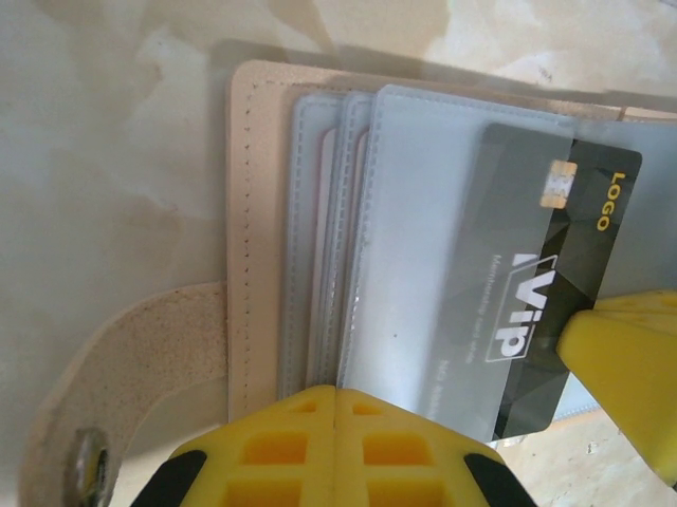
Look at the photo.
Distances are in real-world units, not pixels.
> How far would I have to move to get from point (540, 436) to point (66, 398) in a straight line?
150 mm
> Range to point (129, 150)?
72 mm
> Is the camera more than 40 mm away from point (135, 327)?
yes
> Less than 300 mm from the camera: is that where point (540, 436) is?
yes
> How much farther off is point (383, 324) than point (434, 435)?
22 mm
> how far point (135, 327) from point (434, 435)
57 mm
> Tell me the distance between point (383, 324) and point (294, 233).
29 mm
